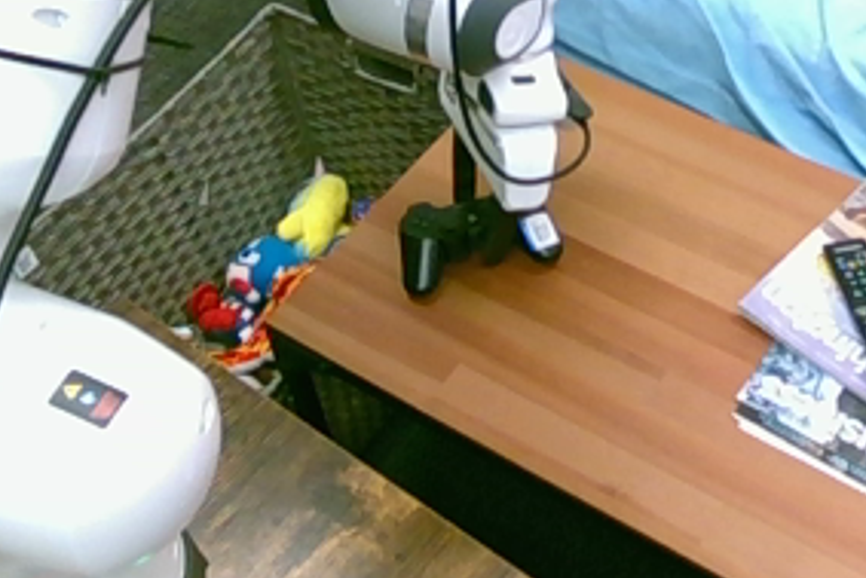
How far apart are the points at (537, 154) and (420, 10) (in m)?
0.172
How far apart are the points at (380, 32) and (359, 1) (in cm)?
2.8
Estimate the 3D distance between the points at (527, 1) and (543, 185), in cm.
18.0
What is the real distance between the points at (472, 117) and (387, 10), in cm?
19.9
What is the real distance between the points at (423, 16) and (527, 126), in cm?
14.9
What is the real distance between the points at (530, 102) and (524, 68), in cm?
3.8
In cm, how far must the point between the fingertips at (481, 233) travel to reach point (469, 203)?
4.1
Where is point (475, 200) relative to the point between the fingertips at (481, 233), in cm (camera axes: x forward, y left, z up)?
2.7, 0.8, 3.2
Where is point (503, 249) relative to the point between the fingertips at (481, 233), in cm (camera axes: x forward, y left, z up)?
-4.6, -2.4, -1.2
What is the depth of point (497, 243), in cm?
114.9
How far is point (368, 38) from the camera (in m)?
0.986
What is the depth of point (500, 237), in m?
1.144
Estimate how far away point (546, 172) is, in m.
1.065
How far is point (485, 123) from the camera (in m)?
1.108
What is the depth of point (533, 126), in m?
1.052
